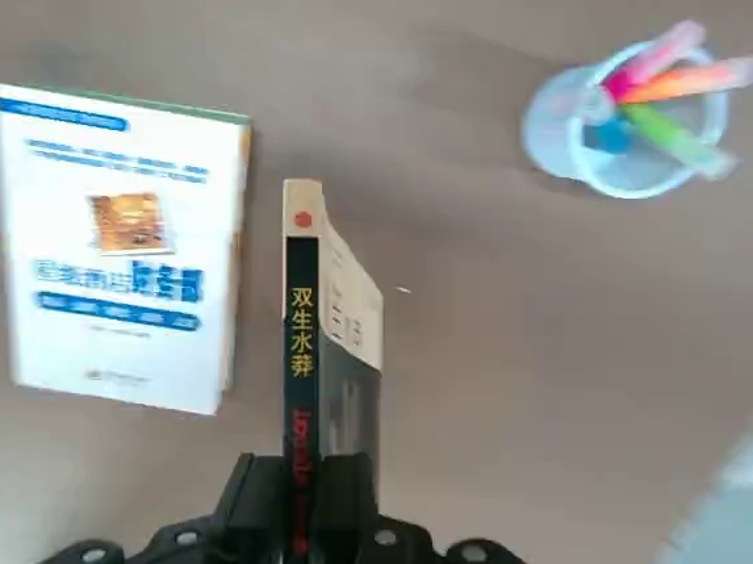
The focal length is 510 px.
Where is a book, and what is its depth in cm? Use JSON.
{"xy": [120, 189], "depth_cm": 37.1}
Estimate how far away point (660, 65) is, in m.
0.284
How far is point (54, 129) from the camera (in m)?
0.356
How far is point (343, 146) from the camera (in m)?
0.405
